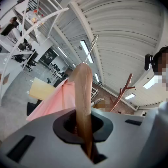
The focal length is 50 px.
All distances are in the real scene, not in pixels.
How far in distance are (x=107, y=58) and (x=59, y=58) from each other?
483.3 centimetres

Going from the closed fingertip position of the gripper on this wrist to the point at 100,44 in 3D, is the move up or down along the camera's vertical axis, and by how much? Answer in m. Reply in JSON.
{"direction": "up", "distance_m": 1.556}

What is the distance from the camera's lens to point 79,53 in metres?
3.199

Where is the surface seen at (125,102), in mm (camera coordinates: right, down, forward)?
(3488, 1507, 3406)

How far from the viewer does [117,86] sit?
3.405 metres

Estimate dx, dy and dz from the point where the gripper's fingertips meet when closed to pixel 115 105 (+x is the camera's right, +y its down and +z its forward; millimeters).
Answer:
(314, 164, 331)

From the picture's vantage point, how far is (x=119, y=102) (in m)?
3.734

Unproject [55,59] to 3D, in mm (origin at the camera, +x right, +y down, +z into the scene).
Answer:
(-3008, -2623, 4429)

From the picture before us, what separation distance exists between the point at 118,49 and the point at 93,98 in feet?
13.856

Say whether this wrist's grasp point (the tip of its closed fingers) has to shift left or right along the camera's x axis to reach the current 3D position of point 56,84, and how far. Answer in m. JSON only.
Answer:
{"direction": "left", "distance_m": 0.807}

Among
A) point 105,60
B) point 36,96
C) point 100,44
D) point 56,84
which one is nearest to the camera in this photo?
point 36,96

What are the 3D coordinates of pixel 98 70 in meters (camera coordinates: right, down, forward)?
(1.068, -0.944, 3.413)

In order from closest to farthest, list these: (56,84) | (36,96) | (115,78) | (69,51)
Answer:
(36,96) < (56,84) < (115,78) < (69,51)

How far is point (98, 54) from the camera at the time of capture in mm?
2039

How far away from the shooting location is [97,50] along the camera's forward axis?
1882mm

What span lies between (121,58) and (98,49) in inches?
40.34

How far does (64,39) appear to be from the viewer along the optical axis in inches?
88.15

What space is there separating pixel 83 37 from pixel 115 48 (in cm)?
141.5

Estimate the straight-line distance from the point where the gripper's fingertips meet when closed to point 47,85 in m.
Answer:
1.287

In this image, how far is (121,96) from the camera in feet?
1.468

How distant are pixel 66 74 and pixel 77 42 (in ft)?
12.514

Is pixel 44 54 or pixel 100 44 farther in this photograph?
pixel 44 54

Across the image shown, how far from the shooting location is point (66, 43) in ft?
8.225

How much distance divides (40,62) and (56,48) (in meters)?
2.247

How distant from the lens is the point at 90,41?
4.883ft

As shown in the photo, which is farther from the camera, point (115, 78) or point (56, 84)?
point (115, 78)

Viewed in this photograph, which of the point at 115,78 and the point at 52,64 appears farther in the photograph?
the point at 52,64
